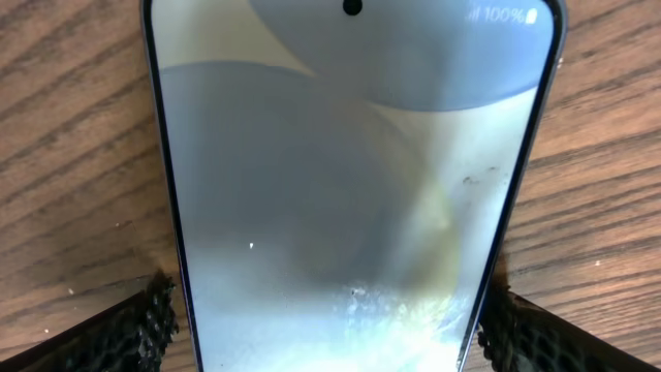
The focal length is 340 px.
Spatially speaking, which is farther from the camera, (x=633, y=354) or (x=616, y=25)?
(x=633, y=354)

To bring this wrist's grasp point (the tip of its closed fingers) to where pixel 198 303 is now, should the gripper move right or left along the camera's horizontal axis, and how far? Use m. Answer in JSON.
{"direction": "left", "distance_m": 0.034}

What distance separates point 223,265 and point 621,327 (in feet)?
0.38

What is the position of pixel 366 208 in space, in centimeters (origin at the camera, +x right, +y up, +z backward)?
(0.8, -0.5, -7.6)

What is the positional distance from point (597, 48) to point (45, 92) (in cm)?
11.6

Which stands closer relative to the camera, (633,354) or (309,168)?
(309,168)

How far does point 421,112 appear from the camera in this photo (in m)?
0.07

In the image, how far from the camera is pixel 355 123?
0.07 m

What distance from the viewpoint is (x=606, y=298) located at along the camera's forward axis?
94mm

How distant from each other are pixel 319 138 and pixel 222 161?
2.1 centimetres

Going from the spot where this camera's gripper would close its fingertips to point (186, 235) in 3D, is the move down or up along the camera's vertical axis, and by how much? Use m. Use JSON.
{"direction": "up", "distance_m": 0.022}

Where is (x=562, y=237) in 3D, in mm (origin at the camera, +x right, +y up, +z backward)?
(59, -13, -86)

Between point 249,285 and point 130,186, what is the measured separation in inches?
1.49

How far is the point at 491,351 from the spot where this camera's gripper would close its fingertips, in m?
0.05

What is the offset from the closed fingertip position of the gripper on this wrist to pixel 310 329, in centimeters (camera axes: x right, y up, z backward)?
(-0.5, -0.5, 0.5)

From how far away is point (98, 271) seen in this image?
0.09 m

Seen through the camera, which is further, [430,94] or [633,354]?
[633,354]

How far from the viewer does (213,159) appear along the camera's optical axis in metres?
0.07

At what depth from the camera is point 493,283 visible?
0.09m

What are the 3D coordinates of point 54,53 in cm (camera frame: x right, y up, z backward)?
(-5.7, 2.8, -6.9)

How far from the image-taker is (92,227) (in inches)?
3.40

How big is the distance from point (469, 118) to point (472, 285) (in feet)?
0.14

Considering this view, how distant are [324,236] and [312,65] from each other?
38 mm

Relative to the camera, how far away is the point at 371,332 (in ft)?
0.30

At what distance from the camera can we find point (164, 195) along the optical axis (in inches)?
3.23
